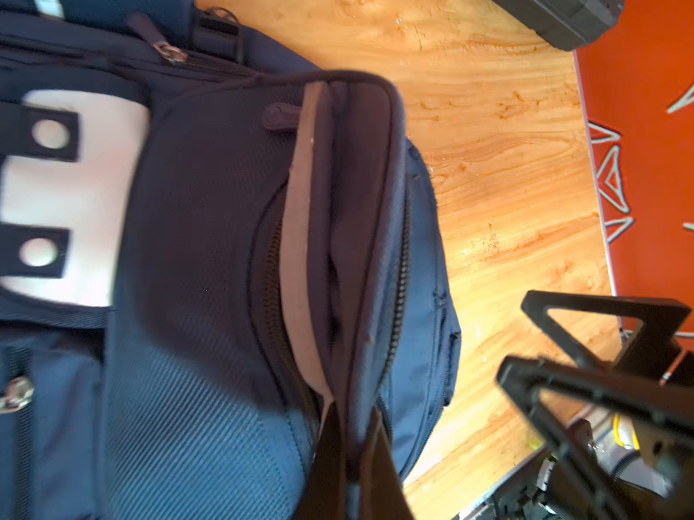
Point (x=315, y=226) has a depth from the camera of 4.0 inches.
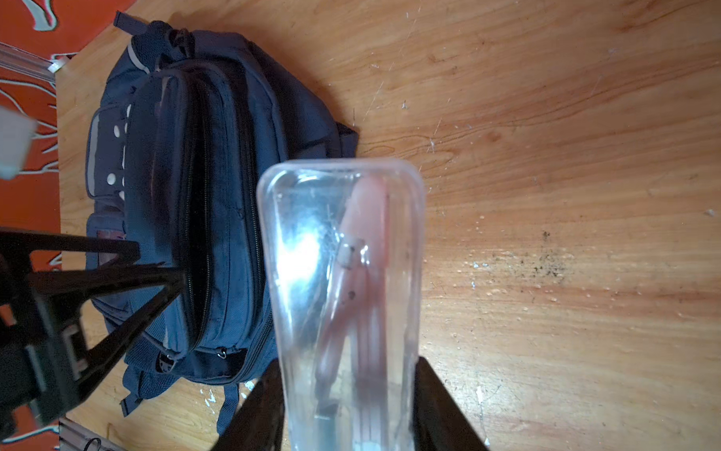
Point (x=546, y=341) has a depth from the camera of 7.8 inches.
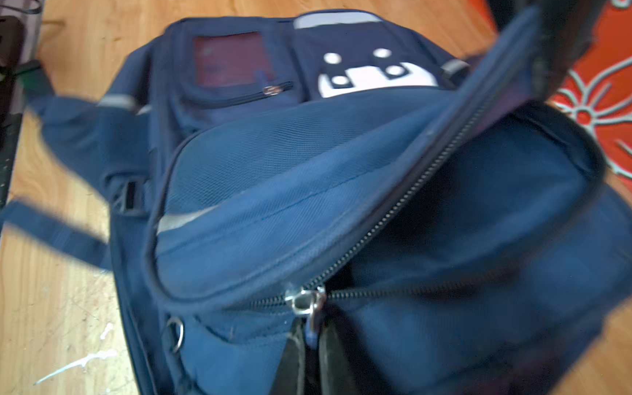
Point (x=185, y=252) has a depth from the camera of 4.5 inches.
